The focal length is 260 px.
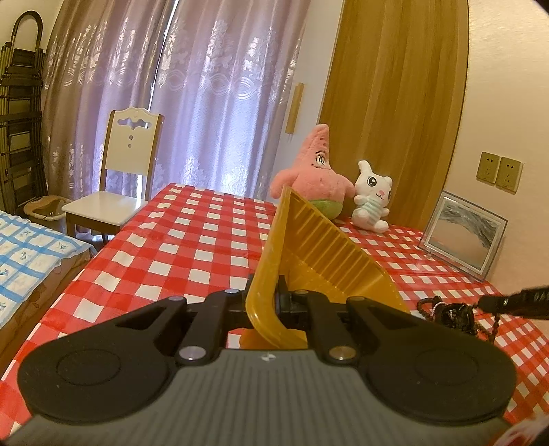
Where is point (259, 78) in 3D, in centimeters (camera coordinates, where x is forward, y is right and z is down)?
(133.5, -5.3, -81.1)

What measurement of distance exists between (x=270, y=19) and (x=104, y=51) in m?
1.085

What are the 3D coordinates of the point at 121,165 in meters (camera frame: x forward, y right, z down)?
(1.339, -0.882, -0.310)

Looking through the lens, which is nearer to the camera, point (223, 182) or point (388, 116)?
point (388, 116)

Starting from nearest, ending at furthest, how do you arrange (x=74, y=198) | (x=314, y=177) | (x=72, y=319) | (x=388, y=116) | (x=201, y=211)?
(x=72, y=319), (x=201, y=211), (x=314, y=177), (x=388, y=116), (x=74, y=198)

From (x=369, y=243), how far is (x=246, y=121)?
1.115 meters

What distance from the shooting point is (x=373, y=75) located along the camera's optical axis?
60.6 centimetres

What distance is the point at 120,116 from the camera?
127.1 cm

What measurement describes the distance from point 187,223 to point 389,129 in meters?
0.611

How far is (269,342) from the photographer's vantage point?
0.285 feet

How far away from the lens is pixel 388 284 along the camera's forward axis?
0.310 meters

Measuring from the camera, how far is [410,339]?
60mm

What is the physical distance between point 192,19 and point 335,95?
121.5 centimetres

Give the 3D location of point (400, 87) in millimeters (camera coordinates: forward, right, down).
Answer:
(620, 392, -387)

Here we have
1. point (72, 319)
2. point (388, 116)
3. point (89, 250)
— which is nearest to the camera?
point (72, 319)

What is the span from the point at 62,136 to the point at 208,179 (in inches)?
46.16

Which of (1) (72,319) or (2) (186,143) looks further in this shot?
(2) (186,143)

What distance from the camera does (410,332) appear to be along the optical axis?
0.063 metres

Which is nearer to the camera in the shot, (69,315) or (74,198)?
(69,315)

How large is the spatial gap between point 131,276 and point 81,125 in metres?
1.633

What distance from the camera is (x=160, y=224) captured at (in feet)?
1.396

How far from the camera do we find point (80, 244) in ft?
2.381

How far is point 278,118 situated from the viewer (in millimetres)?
1432
